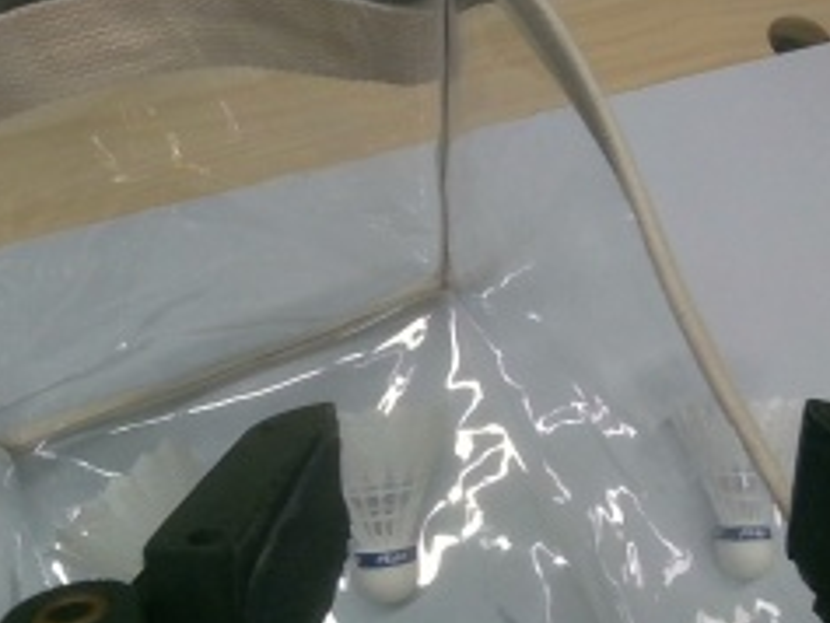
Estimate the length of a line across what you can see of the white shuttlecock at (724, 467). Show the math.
Real size ≈ 7.8 cm
Endpoints: (704, 406), (759, 575)
Size in the image = √((759 − 704)² + (575 − 406)²) = 178 px
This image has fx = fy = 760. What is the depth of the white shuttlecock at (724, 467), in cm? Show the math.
Distance from the camera = focal length × real size / size in the image = 760 × 7.8 / 178 = 33.3 cm
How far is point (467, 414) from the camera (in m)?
0.35
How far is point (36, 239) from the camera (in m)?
0.35
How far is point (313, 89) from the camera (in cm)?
40.7
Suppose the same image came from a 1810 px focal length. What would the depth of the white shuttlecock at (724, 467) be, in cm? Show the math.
Distance from the camera = focal length × real size / size in the image = 1810 × 7.8 / 178 = 79.3 cm
